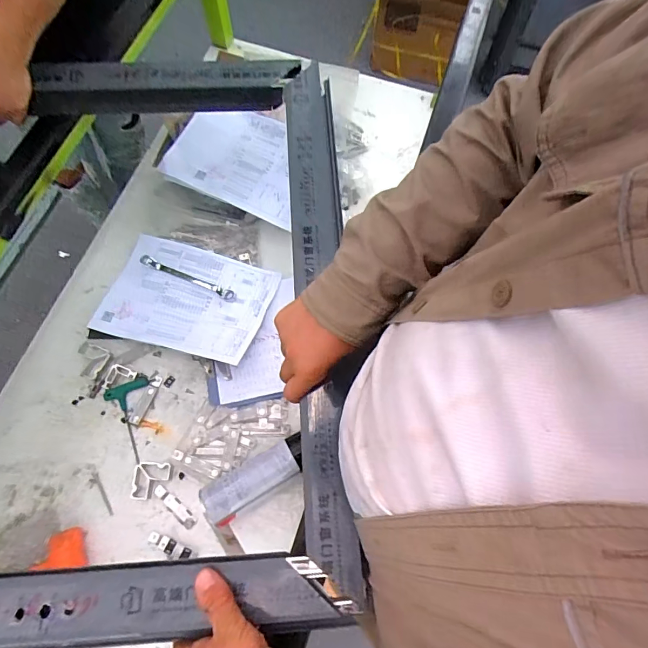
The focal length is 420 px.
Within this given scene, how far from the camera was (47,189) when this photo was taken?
643mm

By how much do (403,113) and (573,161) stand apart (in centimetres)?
83.8

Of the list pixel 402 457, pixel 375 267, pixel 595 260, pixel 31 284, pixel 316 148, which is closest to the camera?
pixel 595 260

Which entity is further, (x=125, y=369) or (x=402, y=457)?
(x=125, y=369)

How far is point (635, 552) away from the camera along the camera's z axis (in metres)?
0.14

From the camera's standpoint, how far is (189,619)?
14.78 inches

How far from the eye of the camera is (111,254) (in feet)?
2.59

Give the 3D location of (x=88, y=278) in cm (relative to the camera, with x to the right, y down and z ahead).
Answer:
(-44.2, -8.5, 78.2)

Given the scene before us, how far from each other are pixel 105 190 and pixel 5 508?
2.613 feet

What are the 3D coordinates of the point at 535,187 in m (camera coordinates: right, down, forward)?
(0.132, -0.085, 0.259)

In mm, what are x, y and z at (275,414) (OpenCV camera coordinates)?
(-83, 156, 717)

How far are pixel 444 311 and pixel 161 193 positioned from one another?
739 mm

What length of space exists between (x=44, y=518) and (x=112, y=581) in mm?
364

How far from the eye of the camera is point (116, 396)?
71.6 cm

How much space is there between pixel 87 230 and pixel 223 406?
40.78 inches

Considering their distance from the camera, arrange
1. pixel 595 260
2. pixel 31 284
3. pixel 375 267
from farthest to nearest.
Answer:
pixel 31 284, pixel 375 267, pixel 595 260

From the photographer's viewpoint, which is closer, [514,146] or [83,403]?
[514,146]

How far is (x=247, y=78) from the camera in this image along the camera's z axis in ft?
1.92

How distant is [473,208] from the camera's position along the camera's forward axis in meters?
0.35

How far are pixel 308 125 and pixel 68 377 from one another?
572 mm

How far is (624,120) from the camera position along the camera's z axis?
0.20 m

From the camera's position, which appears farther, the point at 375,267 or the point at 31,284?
the point at 31,284

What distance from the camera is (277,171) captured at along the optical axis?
797 mm
